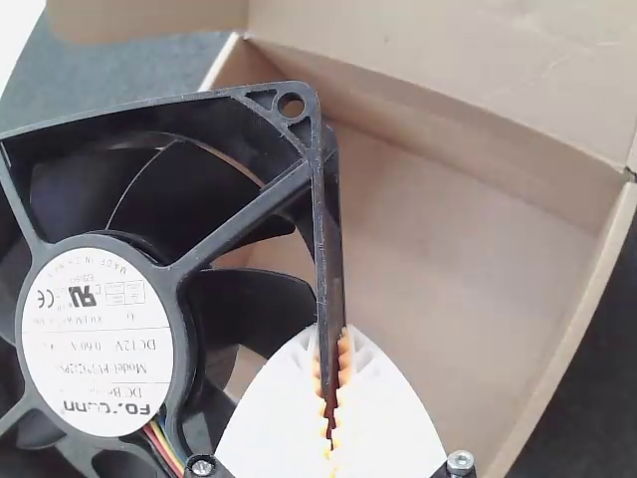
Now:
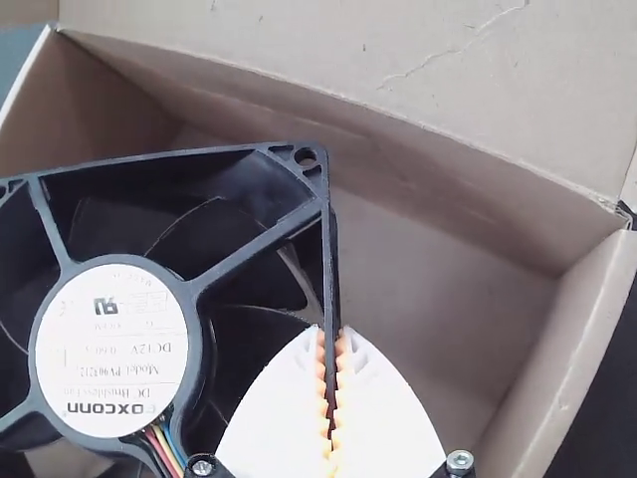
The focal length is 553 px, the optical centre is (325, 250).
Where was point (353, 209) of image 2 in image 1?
[456, 183]
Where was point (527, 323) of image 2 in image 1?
[578, 265]
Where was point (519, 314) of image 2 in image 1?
[573, 259]
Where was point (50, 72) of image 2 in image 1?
[233, 70]
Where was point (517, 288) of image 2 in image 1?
[571, 240]
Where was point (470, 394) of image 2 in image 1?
[539, 317]
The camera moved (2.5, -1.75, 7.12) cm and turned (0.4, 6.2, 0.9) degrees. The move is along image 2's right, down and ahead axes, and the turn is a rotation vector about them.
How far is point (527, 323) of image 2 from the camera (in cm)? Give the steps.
In image 1: (578, 265)
Lens distortion: too large to triangulate
Depth ≈ 17.5 cm
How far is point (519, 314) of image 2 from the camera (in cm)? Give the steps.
In image 1: (573, 259)
Lens distortion: too large to triangulate
Depth ≈ 17.6 cm
